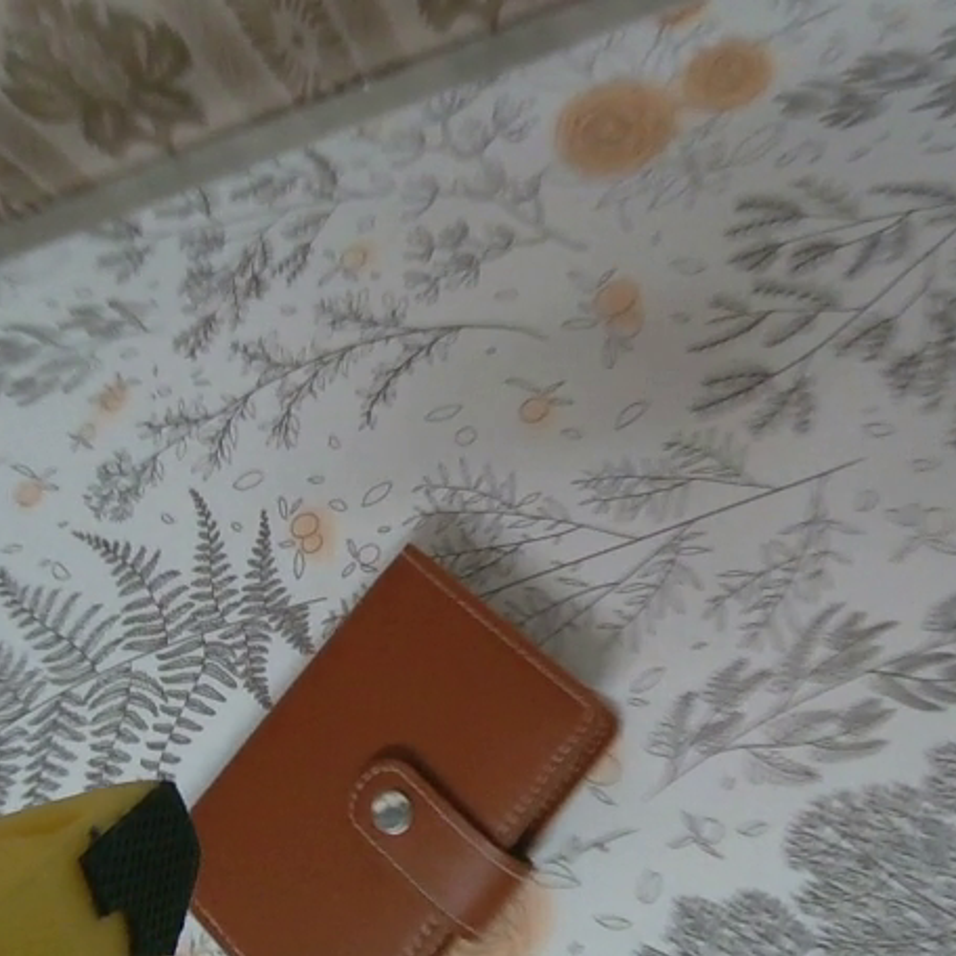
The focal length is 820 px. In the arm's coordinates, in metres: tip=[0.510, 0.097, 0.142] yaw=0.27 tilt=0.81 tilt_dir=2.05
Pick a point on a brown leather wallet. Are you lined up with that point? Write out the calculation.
Brown leather wallet: at (365, 827)
Going straight down, the gripper lands at: (695, 806)
Offset right in the picture ≈ -0.077 m
Offset up in the picture ≈ -0.004 m
Picture right, in the arm's axes = (cos(yaw), sin(yaw)) = (cos(0.27), sin(0.27)) = (0.964, 0.267)
Picture up, in the arm's axes = (-sin(yaw), cos(yaw)) = (-0.267, 0.964)
Move = offset right · picture right + offset up · picture up = -0.077 · (0.964, 0.267) + (-0.004) · (-0.267, 0.964) = (-0.073, -0.024) m
New position = tip + move = (0.510, 0.097) + (-0.073, -0.024) = (0.437, 0.073) m
Length of the move = √((-0.073)² + (-0.024)²) = 0.077 m
Lined up (within 0.02 m)? 0.077 ≥ 0.02, so no
